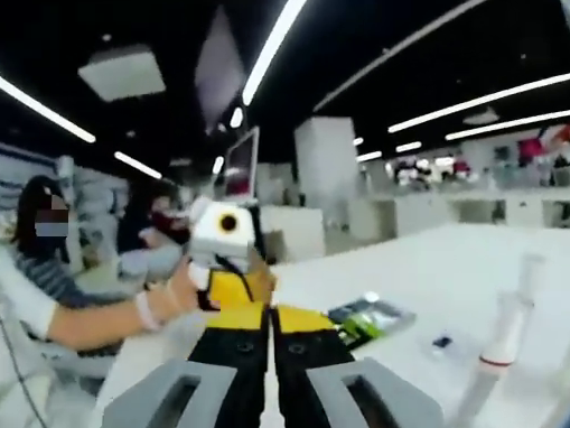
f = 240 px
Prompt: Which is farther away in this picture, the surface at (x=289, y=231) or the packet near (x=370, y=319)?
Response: surface at (x=289, y=231)

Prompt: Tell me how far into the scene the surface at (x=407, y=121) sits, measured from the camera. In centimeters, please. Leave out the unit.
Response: 426.9

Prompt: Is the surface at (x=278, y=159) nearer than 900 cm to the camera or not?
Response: Yes.

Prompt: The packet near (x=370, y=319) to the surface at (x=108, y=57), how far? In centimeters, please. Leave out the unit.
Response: 305.3

